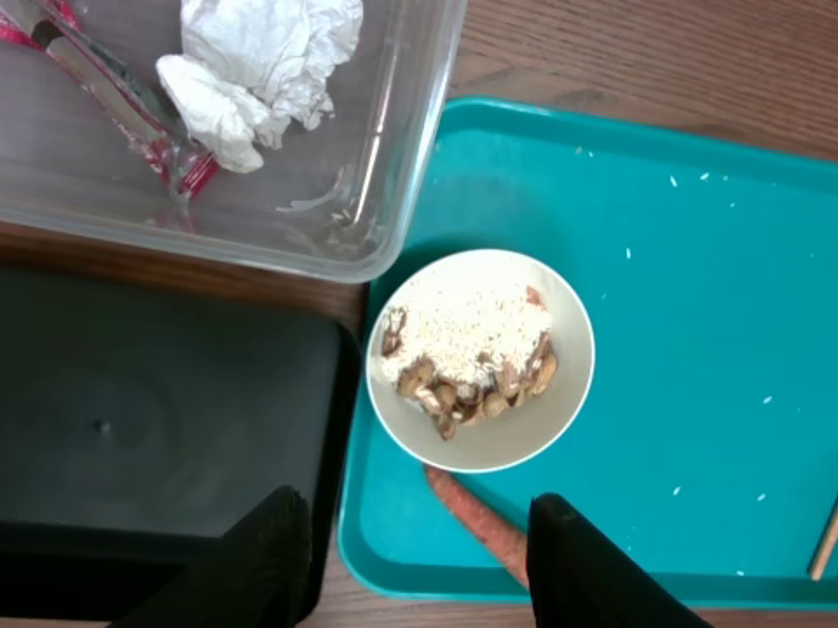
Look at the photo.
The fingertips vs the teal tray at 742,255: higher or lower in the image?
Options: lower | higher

lower

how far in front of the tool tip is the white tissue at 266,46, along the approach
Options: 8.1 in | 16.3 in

8.1 in

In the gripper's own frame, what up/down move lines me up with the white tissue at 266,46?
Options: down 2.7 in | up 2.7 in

up 2.7 in

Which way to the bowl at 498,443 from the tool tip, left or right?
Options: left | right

right

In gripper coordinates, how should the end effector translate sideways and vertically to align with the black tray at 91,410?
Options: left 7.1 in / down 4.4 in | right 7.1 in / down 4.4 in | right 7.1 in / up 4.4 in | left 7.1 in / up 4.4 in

left 7.1 in / down 4.4 in

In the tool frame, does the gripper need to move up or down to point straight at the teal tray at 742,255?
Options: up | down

down

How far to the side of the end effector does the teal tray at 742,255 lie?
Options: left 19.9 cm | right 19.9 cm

right 19.9 cm

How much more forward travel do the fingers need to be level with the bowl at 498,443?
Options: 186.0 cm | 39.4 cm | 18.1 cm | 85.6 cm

18.1 cm

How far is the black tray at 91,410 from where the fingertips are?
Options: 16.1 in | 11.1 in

11.1 in

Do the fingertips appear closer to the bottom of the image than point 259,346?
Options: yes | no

yes

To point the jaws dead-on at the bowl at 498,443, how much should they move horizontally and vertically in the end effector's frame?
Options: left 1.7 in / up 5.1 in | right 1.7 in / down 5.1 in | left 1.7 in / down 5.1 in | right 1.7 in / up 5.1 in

right 1.7 in / down 5.1 in

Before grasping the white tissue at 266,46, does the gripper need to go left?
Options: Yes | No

Yes

